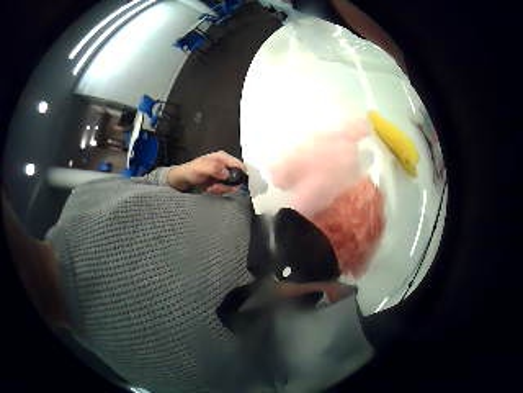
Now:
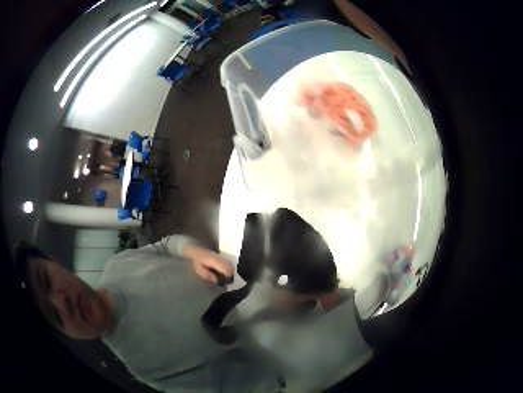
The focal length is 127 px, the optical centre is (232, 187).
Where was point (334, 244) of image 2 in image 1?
[376, 105]
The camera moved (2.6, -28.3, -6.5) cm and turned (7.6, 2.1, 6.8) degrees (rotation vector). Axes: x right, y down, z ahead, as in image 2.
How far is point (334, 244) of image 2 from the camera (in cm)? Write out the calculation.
In image 1: (376, 105)
Lens distortion: too large to triangulate
Depth by eye: about 20.4 cm
